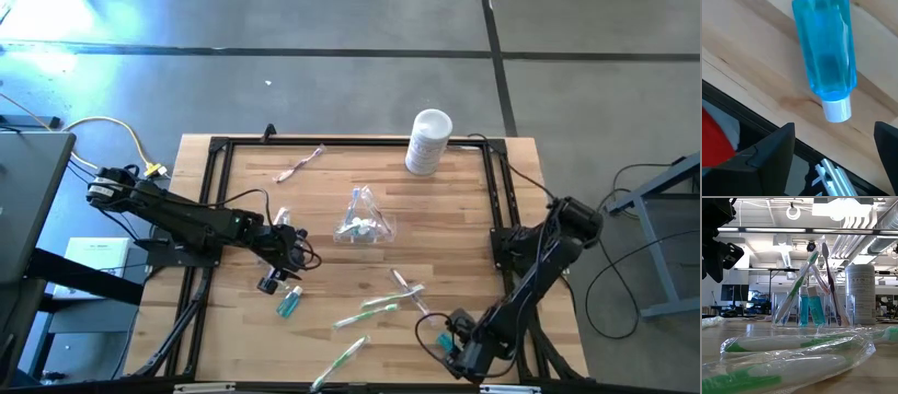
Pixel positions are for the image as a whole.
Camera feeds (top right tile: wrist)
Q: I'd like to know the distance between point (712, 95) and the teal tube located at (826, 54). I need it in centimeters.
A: 13.0 centimeters
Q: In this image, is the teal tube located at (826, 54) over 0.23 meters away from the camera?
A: no
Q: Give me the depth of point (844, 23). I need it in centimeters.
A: 10.3 centimeters
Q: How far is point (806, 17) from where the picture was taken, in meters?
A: 0.105 meters
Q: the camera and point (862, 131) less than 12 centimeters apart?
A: no
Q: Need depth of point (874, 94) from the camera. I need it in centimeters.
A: 14.3 centimeters
